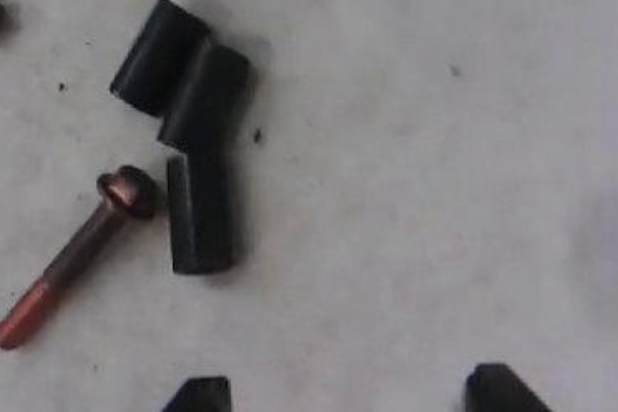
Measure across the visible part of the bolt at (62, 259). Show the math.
Actual size ≈ 6.1 cm
Endpoints: (5, 316), (147, 176)
Size in pixels = √((147 − 5)² + (316 − 176)²) = 199 px
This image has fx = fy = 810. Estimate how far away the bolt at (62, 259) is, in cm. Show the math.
Distance = focal length × actual size ÷ size in pixels = 810 × 6.1 ÷ 199 = 24.8 cm
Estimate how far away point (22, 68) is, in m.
0.260
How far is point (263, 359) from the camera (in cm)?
22.8
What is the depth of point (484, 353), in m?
0.214
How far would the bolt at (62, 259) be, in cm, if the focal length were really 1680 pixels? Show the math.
Distance = focal length × actual size ÷ size in pixels = 1680 × 6.1 ÷ 199 = 51.5 cm
